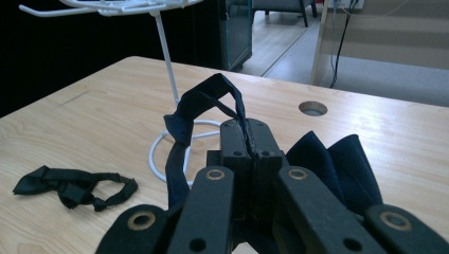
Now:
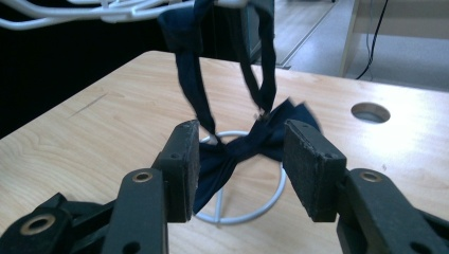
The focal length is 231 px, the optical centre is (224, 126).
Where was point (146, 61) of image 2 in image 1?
[128, 65]
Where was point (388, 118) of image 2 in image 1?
[325, 112]
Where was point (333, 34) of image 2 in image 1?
[305, 55]
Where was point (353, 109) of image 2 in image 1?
[300, 106]
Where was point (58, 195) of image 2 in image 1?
[44, 167]
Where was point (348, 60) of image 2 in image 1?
[317, 78]
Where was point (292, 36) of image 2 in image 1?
[269, 55]
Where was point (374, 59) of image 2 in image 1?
[338, 78]
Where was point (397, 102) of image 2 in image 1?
[334, 101]
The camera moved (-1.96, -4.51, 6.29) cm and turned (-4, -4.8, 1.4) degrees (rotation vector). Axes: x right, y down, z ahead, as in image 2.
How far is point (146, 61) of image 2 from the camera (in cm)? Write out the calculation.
Same point in image 1: (128, 65)
Lens distortion: small
Without the rotation = (128, 65) rotated by (4, 4.8, -1.4) degrees = (147, 52)
Parallax in y = 52 − 61 = -9 px, too small to triangulate
Depth by eye ≈ 57.5 cm
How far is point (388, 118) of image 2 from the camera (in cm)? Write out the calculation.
Same point in image 1: (325, 112)
Lens distortion: small
Without the rotation = (325, 112) rotated by (4, 4.8, -1.4) degrees = (349, 92)
Parallax in x = 349 − 388 = -39 px
Pixels from centre = 349 − 224 = 125 px
Depth = (focal length × move right − pixels from centre × move ahead) ÷ parallax = (231 × (-1.96) − 125 × 6.29) ÷ (-39) = (-452.76 − 786.25) ÷ (-39) = -1239.01 ÷ (-39) = 31.8 cm
